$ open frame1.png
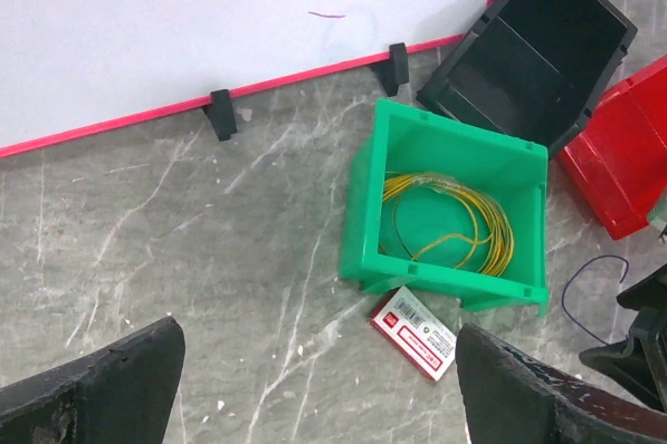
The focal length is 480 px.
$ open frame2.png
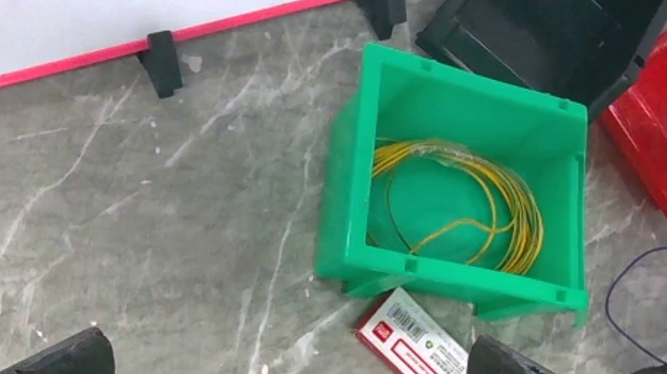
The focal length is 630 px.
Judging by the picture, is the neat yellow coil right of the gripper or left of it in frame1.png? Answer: right
